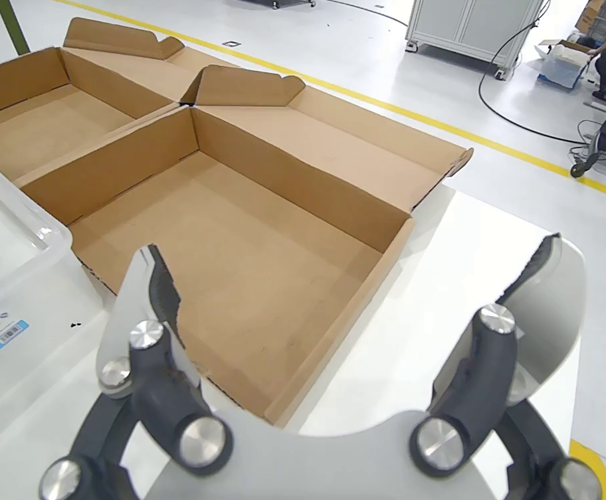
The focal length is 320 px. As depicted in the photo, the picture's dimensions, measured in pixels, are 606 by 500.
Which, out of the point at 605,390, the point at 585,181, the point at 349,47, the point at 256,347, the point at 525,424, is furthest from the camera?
the point at 349,47

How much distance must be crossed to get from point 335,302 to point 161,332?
0.251m

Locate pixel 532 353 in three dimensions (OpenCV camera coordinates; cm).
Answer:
(6.2, 2.9, 8.0)

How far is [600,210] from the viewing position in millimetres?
1345

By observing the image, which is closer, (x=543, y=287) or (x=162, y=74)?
(x=543, y=287)

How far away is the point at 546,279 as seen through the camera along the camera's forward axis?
0.079 metres

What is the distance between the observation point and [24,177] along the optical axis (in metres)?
0.331

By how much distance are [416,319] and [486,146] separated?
1765mm

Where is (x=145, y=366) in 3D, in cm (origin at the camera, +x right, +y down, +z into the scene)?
(-3.8, 2.8, 8.2)

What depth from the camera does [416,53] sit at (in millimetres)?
2635

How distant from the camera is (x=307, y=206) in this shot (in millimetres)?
403

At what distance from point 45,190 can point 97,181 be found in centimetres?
5.2

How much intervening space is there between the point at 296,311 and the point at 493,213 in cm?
31.2

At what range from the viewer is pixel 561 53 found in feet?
6.849

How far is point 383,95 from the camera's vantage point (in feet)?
6.544

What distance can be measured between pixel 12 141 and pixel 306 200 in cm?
44.6

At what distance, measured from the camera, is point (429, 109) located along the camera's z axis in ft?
6.292

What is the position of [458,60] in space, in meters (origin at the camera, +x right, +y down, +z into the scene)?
(1.397, -1.724, 2.586)

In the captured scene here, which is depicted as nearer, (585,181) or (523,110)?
(585,181)

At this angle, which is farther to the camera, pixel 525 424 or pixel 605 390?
pixel 605 390

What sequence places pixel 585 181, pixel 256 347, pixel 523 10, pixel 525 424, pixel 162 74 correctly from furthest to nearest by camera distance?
pixel 523 10 → pixel 585 181 → pixel 162 74 → pixel 256 347 → pixel 525 424

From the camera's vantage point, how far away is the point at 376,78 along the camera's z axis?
2179 millimetres

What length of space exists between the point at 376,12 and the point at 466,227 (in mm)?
4353
